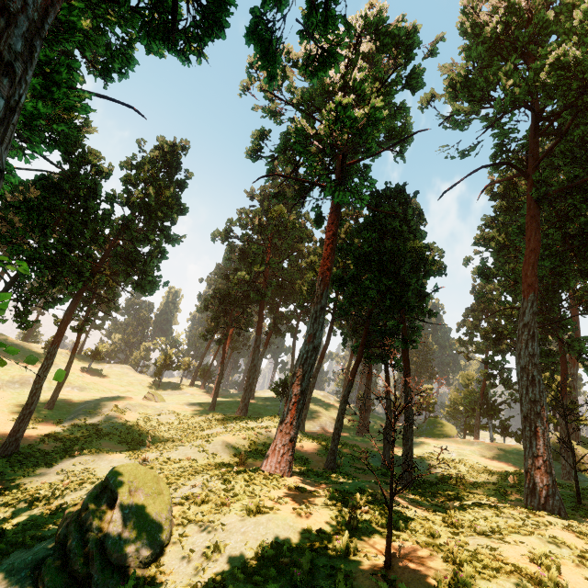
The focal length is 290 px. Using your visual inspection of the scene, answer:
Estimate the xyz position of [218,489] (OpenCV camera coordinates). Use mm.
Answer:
(-3120, 8036, 12102)

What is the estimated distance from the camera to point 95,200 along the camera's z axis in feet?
84.8

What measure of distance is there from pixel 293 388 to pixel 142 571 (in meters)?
9.21

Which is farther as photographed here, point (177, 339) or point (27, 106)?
point (177, 339)

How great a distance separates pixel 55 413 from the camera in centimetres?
3100

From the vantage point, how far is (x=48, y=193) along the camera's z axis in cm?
2269

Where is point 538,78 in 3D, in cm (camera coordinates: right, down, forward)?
(1495, -1316, 1795)

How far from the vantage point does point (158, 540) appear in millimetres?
9000

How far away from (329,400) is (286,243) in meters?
34.3

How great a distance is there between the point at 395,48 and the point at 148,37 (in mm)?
15967

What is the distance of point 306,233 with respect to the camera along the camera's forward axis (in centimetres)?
4706

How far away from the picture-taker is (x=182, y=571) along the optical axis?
8.45 metres

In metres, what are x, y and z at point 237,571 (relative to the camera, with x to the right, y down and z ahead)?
(-1.52, 7.44, 7.90)

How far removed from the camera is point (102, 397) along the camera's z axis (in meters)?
38.3

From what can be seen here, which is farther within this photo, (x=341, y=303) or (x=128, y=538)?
(x=341, y=303)

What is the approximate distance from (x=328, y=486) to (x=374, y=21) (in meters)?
26.2

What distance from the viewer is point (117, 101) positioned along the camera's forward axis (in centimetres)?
1348

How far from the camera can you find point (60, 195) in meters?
22.6

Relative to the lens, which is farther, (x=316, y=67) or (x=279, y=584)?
(x=316, y=67)

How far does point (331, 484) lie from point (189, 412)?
27.0m

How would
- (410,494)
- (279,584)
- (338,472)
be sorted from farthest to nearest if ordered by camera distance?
(338,472)
(410,494)
(279,584)

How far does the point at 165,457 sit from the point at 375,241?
879 inches

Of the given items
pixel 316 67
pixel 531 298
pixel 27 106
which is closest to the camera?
pixel 27 106
